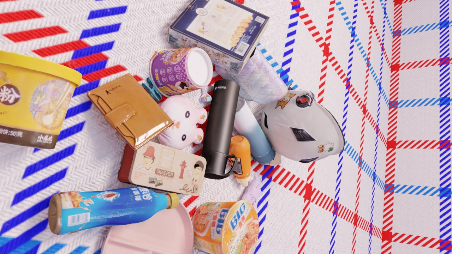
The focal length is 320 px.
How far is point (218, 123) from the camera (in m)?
0.759
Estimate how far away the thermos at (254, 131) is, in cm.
92.2
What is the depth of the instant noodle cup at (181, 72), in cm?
69.6
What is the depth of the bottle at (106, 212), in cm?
56.1
